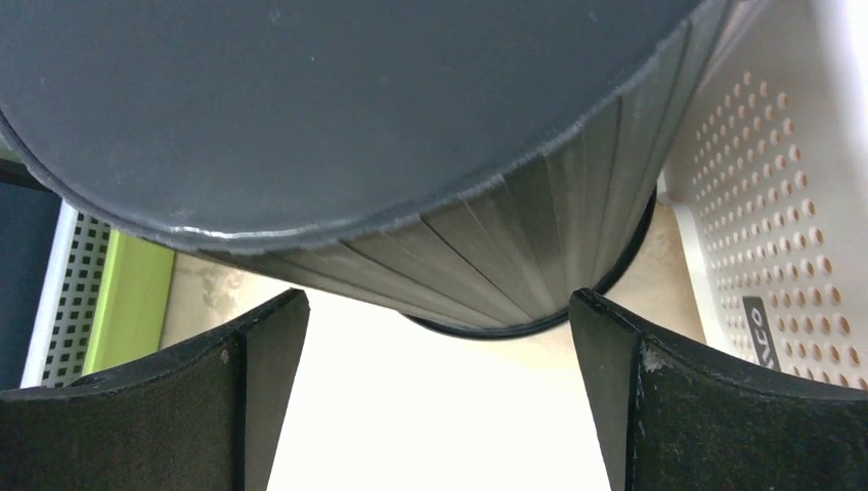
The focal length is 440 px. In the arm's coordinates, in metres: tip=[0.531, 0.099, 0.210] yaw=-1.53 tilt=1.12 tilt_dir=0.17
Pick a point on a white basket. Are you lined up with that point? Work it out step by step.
White basket: pixel (77, 261)
Spot straight below the gripper: (437, 298)
Offset right in the picture ≈ -0.288 m
Offset up in the picture ≈ 0.042 m
Picture right, in the arm's axes = (cos(yaw), sin(yaw)) = (cos(-1.53), sin(-1.53)) = (0.041, -0.999)
Picture up, in the arm's axes = (-sin(yaw), cos(yaw)) = (0.999, 0.041)
Move = offset right * picture right + offset up * picture up = -0.288 * (0.041, -0.999) + 0.042 * (0.999, 0.041) = (0.030, 0.289) m
New position = tip + move = (0.531, 0.099) + (0.030, 0.289) = (0.561, 0.388) m
Distance to move = sqrt(0.030^2 + 0.289^2) = 0.291 m
Lined up (within 0.02 m)? 0.291 >= 0.02, so no
